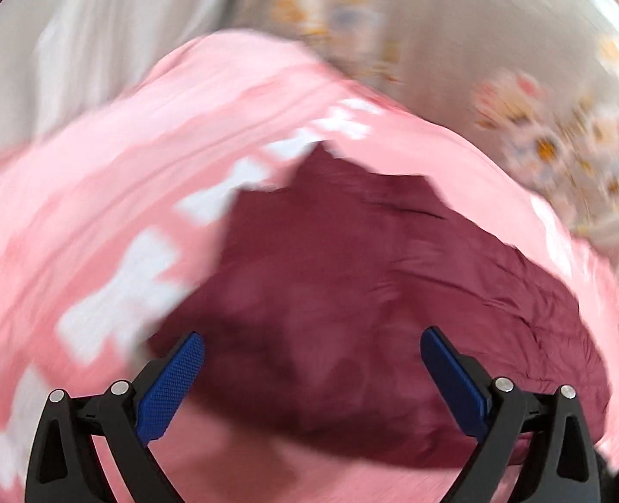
lens-to-surface at (387, 122) distance: 20.5 in
closer to camera (the surface at (182, 198) vs the surface at (489, 131)): The surface at (182, 198)
further back: the surface at (167, 255) or the surface at (229, 205): The surface at (229, 205)
range the surface at (489, 131) to the surface at (167, 255): 28.6 in
the surface at (179, 221) distance from viewpoint: 8.5 in
the surface at (179, 221) distance from the surface at (387, 122): 19.4 in
depth at the surface at (98, 247): 6.8 in
